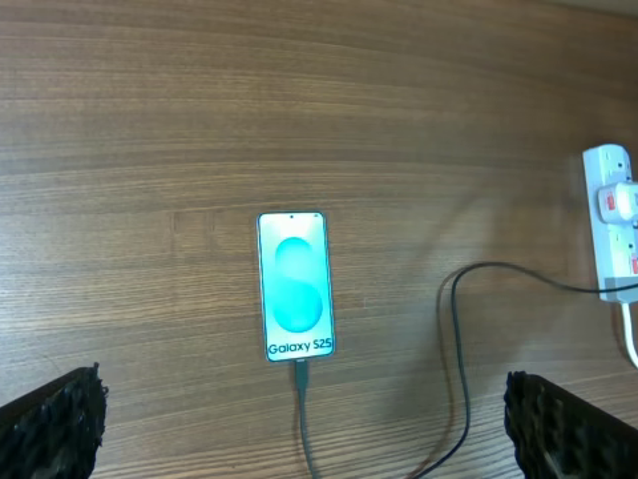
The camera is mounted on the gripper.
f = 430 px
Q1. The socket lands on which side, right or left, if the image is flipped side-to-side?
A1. Left

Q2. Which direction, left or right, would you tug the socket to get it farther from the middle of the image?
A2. Right

